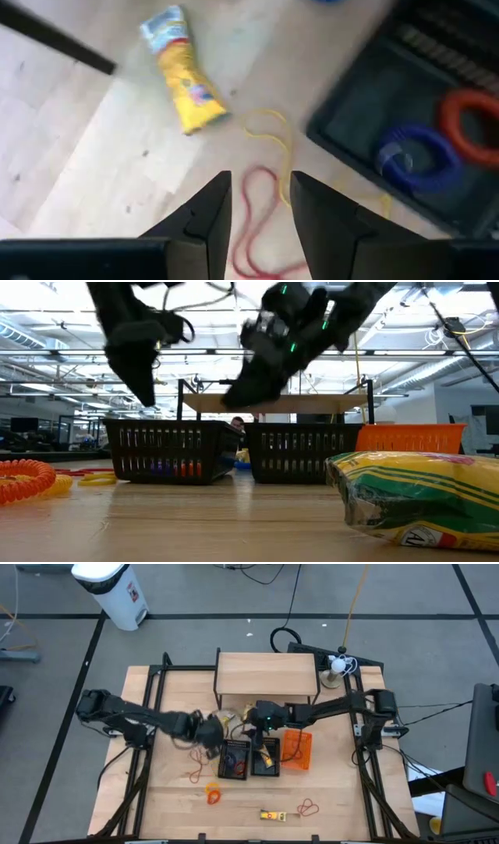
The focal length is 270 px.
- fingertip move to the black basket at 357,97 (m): right: 0.079, up: 0.013 and forward: 0.097
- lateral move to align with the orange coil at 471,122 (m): right: 0.154
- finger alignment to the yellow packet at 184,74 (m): left: 0.044 and up: 0.030
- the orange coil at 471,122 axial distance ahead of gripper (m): 0.080
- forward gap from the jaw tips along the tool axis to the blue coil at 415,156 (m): 0.076
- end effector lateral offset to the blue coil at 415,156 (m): right: 0.117
